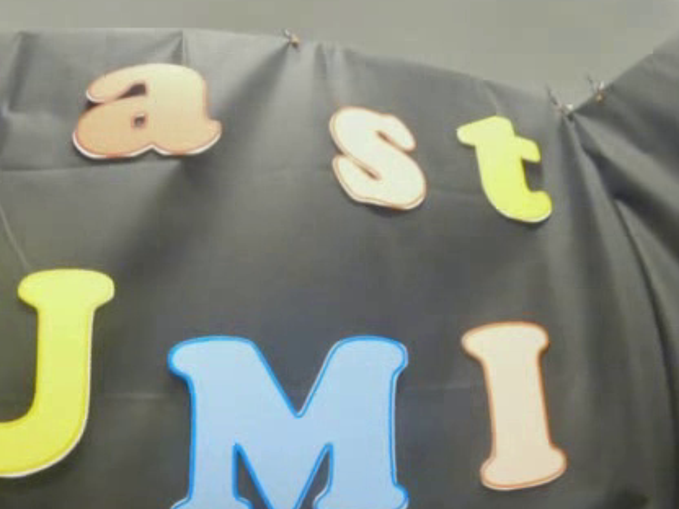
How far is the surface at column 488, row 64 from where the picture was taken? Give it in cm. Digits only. 287.6
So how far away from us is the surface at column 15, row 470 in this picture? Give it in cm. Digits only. 54.2
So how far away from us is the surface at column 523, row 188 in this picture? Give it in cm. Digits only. 110.8
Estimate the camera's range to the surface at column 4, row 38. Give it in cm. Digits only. 86.7
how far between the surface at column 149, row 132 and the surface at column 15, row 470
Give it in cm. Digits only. 67.4
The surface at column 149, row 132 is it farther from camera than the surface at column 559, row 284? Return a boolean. false
